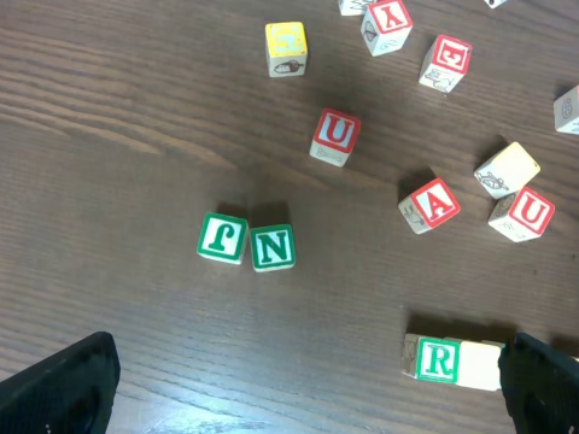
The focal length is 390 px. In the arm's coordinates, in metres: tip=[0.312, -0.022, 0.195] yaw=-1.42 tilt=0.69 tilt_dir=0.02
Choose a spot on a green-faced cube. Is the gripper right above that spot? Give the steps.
Green-faced cube: at (223, 230)
Spot straight below the gripper: (272, 324)
Error right in the picture ~ -0.037 m
Error up in the picture ~ 0.064 m
Picture right, in the arm's axes = (cos(yaw), sin(yaw)) = (cos(-1.42), sin(-1.42)) = (0.150, -0.989)
Picture up, in the arm's axes = (-sin(yaw), cos(yaw)) = (0.989, 0.150)
Move = error right * picture right + error up * picture up = -0.037 * (0.150, -0.989) + 0.064 * (0.989, 0.150) = (0.058, 0.046) m
Goal = tip + move = (0.312, -0.022) + (0.058, 0.046) = (0.370, 0.024) m
Distance to move = sqrt(0.058**2 + 0.046**2) = 0.074 m
Lined up (within 0.02 m)? 0.074 >= 0.02, so no
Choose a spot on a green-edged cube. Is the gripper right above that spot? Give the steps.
Green-edged cube: at (430, 353)
Spot straight below the gripper: (272, 324)
Error right in the picture ~ 0.107 m
Error up in the picture ~ -0.018 m
Picture right, in the arm's axes = (cos(yaw), sin(yaw)) = (cos(-1.42), sin(-1.42)) = (0.150, -0.989)
Picture up, in the arm's axes = (-sin(yaw), cos(yaw)) = (0.989, 0.150)
Move = error right * picture right + error up * picture up = 0.107 * (0.150, -0.989) + (-0.018) * (0.989, 0.150) = (-0.002, -0.109) m
Goal = tip + move = (0.312, -0.022) + (-0.002, -0.109) = (0.310, -0.131) m
Distance to move = sqrt((-0.002)**2 + (-0.109)**2) = 0.109 m
Lined up (within 0.02 m)? 0.109 >= 0.02, so no
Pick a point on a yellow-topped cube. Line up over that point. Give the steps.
Yellow-topped cube: at (285, 42)
Spot straight below the gripper: (272, 324)
Error right in the picture ~ 0.002 m
Error up in the picture ~ 0.214 m
Picture right, in the arm's axes = (cos(yaw), sin(yaw)) = (cos(-1.42), sin(-1.42)) = (0.150, -0.989)
Picture up, in the arm's axes = (-sin(yaw), cos(yaw)) = (0.989, 0.150)
Move = error right * picture right + error up * picture up = 0.002 * (0.150, -0.989) + 0.214 * (0.989, 0.150) = (0.212, 0.030) m
Goal = tip + move = (0.312, -0.022) + (0.212, 0.030) = (0.524, 0.008) m
Distance to move = sqrt(0.212**2 + 0.030**2) = 0.214 m
Lined up to begin with (within 0.02 m)? 0.214 >= 0.02, so no
